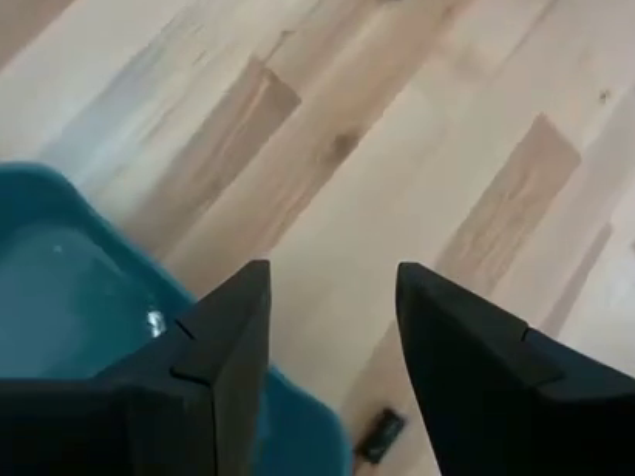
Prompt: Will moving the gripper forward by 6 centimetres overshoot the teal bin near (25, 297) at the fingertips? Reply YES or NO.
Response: NO

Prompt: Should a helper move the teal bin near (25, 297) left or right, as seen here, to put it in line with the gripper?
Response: Right

